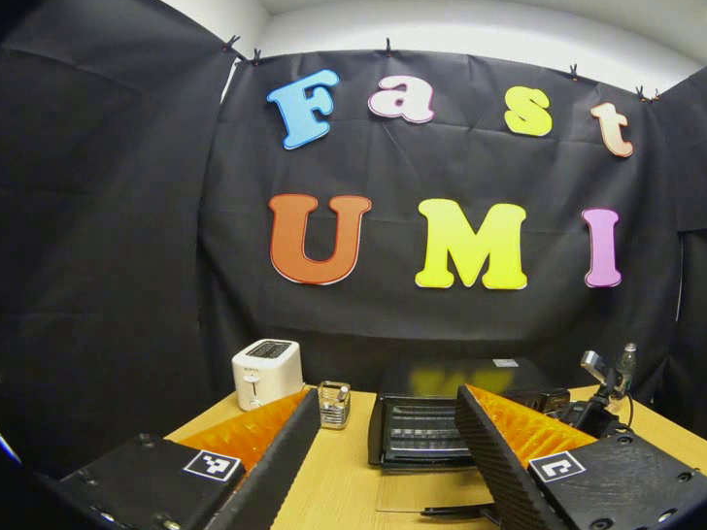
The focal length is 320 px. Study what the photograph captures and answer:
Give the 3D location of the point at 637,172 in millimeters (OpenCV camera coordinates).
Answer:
(1106, -419, 782)

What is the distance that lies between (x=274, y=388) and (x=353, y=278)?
0.452 meters

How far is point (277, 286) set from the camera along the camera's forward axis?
3.168 ft

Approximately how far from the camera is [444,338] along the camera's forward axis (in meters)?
0.890

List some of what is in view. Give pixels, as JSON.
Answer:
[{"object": "table", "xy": [340, 523]}]

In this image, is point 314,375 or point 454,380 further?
point 314,375

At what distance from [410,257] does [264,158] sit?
2.073ft

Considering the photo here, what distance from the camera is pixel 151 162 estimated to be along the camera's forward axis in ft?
2.424

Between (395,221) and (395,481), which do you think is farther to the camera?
(395,221)

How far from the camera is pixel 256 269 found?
97.4 cm

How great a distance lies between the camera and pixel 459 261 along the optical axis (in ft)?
3.024

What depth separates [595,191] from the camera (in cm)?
84.8

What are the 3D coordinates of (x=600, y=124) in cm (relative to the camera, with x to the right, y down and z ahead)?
(97.8, -65.3, 83.0)

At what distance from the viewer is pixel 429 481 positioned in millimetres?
413

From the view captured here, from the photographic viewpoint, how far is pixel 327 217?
97.3 centimetres

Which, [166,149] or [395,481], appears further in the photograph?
[166,149]

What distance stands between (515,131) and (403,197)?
516mm

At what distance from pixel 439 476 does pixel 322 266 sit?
726mm
